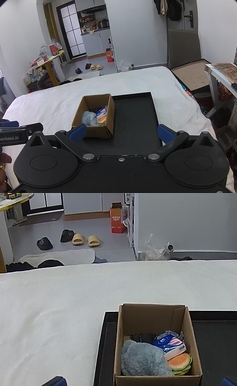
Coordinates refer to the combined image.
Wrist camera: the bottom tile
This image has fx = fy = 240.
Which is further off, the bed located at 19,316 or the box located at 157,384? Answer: the bed
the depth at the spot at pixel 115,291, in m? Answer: 0.798 metres
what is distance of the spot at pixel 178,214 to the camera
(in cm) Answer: 180.8 centimetres
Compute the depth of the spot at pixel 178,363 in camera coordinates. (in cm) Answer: 44.7 centimetres
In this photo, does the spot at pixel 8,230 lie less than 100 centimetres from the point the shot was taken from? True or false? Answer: false
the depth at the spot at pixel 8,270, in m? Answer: 1.816 metres
